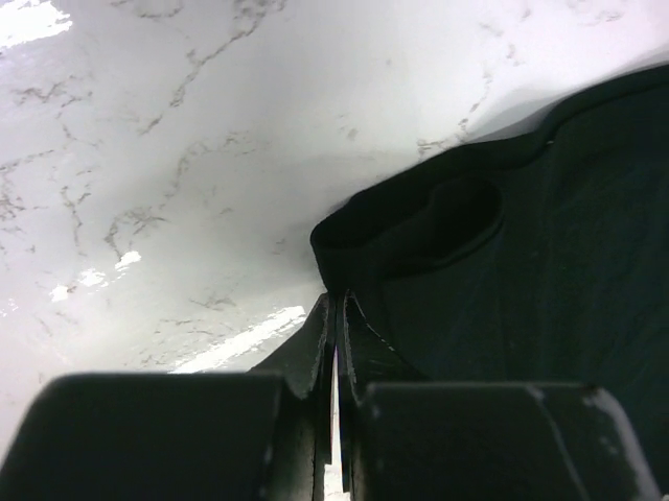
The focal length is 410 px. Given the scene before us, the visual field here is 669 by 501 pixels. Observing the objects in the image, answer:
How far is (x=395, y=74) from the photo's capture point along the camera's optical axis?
0.445 feet

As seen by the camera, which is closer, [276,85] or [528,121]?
[276,85]

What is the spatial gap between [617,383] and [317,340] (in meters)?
0.312

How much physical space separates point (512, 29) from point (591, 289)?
16.2 cm

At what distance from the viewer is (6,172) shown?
106mm

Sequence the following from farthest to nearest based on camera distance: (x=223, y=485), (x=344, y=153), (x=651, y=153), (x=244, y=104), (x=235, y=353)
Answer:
(x=651, y=153) → (x=235, y=353) → (x=344, y=153) → (x=244, y=104) → (x=223, y=485)

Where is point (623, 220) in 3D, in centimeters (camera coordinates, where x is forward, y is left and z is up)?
(22.1, -15.4, 1.7)

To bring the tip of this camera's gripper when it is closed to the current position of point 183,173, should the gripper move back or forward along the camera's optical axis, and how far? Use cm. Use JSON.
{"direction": "back", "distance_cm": 2.6}

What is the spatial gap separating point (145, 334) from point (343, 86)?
108mm

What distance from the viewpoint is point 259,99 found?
0.401ft

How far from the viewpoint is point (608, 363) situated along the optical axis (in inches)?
11.34

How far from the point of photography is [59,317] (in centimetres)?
12.8

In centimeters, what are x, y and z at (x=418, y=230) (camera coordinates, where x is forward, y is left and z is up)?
(16.6, -3.2, 0.9)

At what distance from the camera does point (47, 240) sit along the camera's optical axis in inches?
4.59

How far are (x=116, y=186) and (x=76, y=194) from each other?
0.010m

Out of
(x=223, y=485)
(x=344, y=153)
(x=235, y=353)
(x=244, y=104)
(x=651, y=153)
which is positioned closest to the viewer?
(x=223, y=485)

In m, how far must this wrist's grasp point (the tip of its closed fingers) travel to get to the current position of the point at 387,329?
0.041

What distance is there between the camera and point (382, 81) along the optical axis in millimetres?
135

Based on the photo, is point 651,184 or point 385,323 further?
point 651,184

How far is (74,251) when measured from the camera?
0.121 meters

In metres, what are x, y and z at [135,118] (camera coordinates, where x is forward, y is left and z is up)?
(0.112, 0.056, 0.037)

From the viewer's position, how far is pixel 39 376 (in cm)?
13.4

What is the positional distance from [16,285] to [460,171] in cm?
15.5

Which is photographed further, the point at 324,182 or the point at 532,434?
the point at 324,182

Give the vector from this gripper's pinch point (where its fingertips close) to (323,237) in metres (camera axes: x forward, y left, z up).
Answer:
(0.002, 0.004, 0.024)

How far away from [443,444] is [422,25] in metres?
0.136

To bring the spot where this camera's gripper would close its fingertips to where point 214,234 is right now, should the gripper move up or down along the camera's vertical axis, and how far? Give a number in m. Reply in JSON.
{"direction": "up", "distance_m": 0.025}
